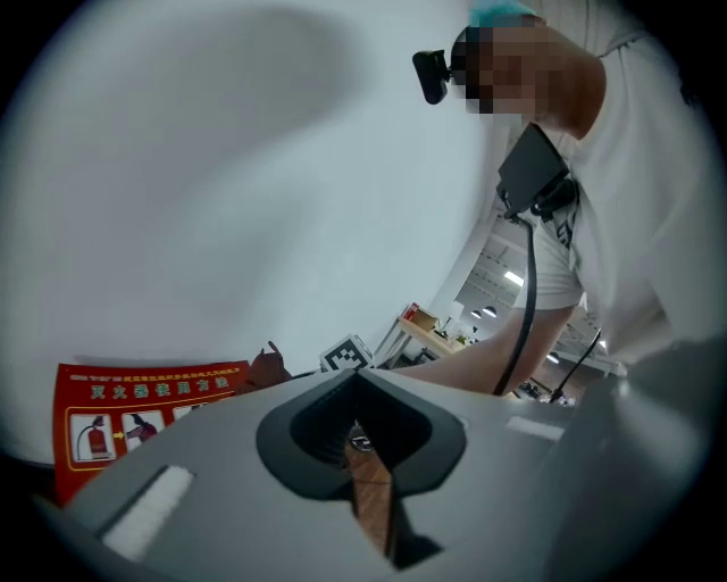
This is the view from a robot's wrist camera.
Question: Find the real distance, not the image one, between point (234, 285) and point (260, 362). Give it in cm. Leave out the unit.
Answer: 15.2

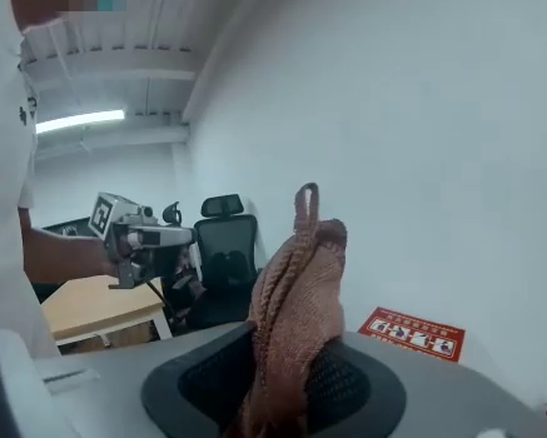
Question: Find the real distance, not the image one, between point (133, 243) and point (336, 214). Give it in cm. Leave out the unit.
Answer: 78.3

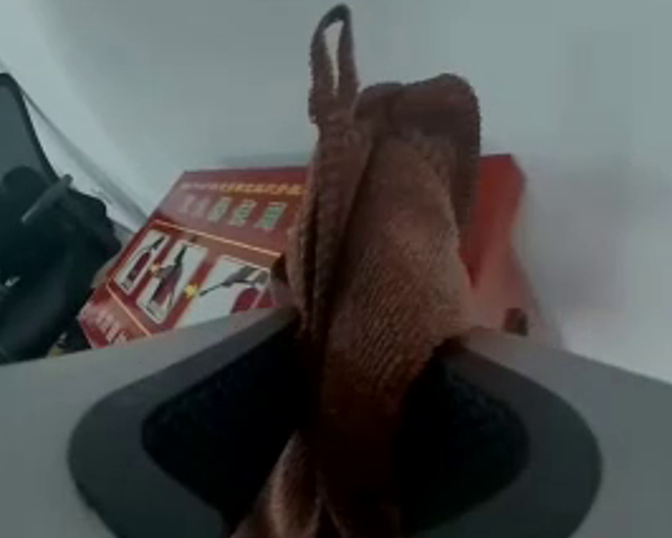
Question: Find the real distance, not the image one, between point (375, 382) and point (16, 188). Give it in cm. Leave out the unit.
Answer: 138.6

